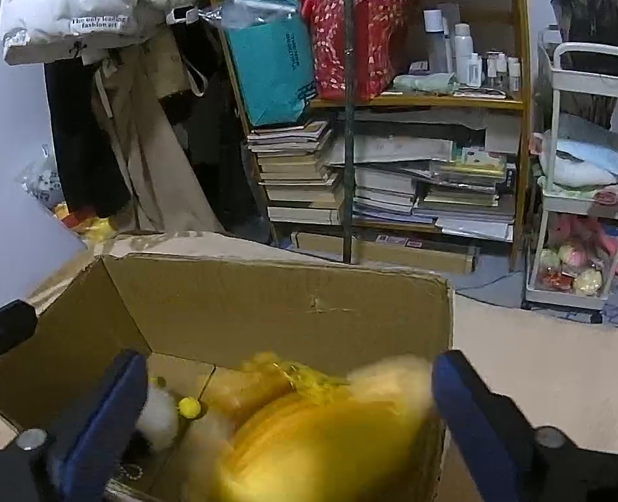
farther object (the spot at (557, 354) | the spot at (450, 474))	The spot at (557, 354)
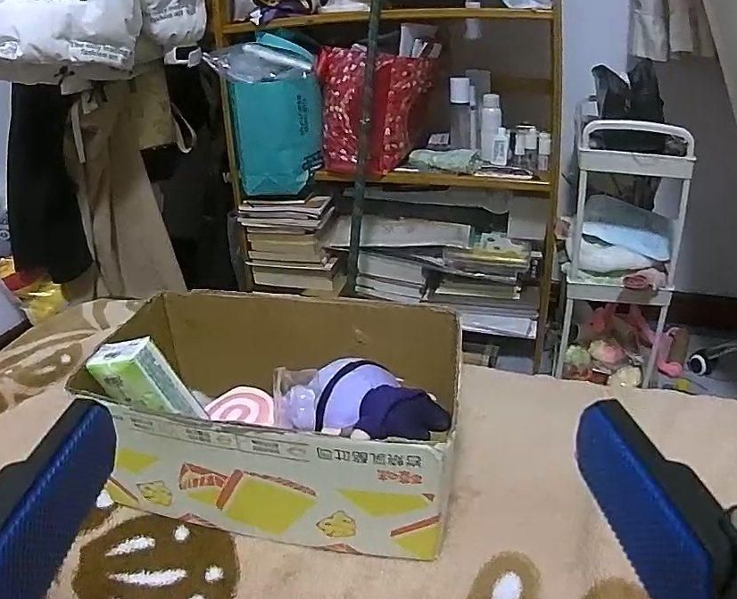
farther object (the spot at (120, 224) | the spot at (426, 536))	The spot at (120, 224)
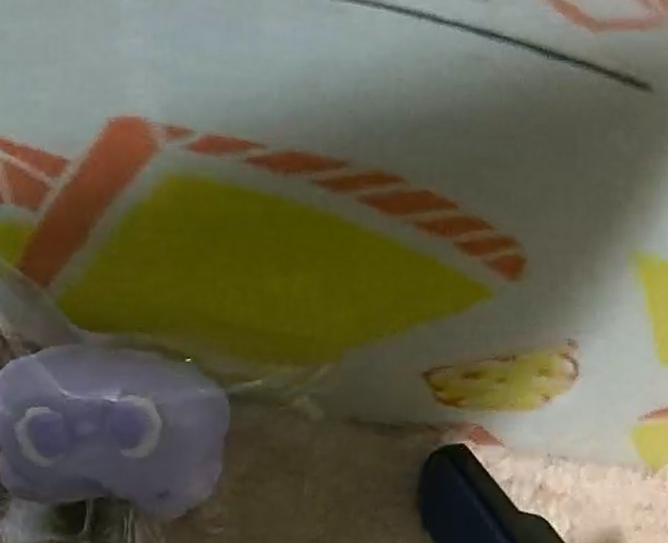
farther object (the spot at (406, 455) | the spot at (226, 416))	The spot at (406, 455)
